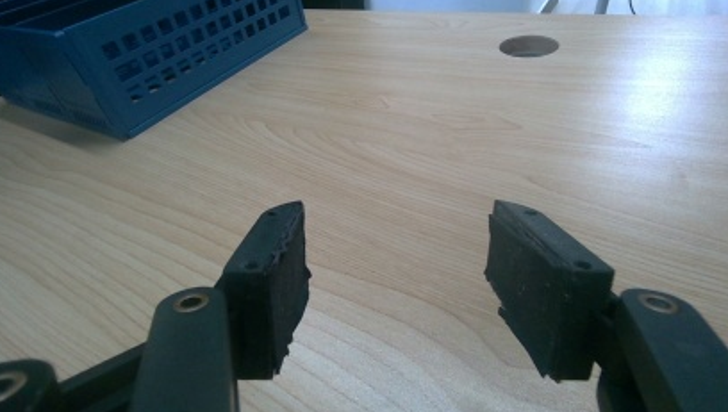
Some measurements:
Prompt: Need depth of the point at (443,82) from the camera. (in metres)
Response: 0.322 m.

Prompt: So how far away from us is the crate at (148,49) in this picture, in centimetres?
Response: 32.5 cm.

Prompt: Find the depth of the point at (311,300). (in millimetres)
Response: 181 mm.

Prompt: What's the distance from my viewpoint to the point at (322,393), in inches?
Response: 5.9 in.

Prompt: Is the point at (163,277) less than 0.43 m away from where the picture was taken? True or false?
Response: True.

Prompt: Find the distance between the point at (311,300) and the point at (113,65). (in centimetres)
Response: 26.4 cm.

